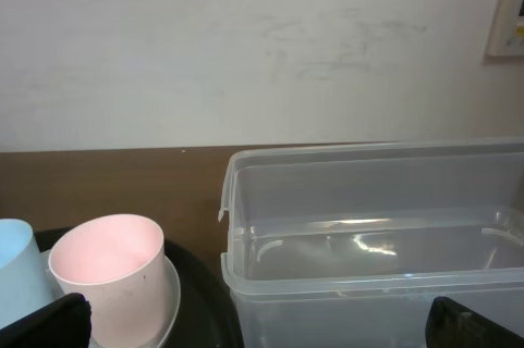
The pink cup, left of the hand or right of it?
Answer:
left
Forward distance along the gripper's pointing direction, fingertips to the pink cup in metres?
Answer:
0.162
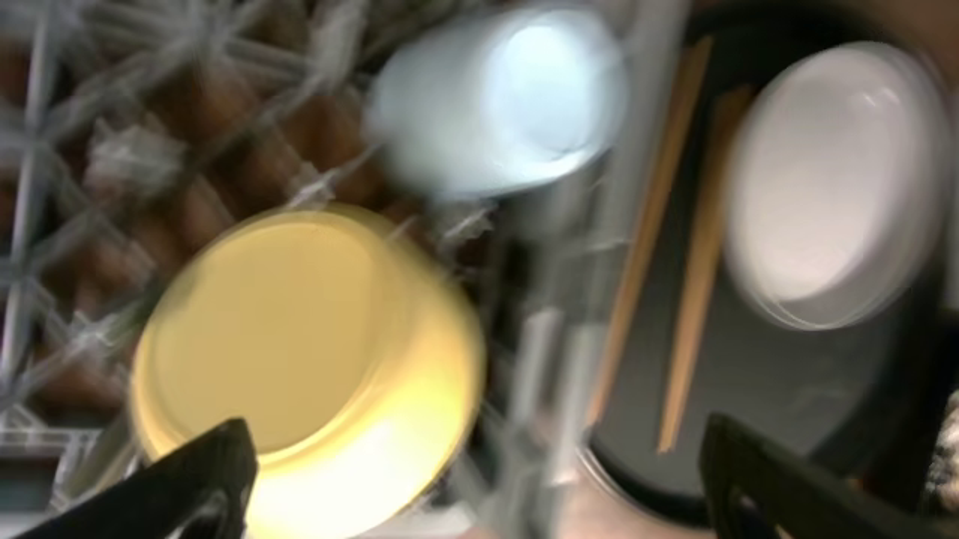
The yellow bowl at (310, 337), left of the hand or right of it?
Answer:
left
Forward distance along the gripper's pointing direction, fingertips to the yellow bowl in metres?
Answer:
0.054
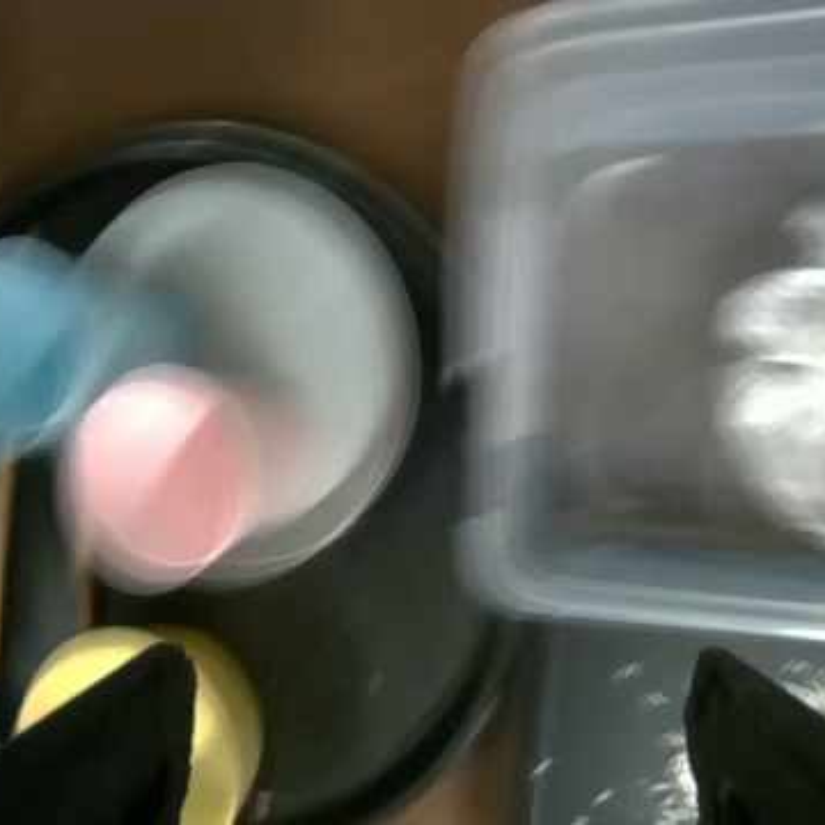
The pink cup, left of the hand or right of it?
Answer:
left
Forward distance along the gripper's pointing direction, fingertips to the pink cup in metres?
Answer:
0.175
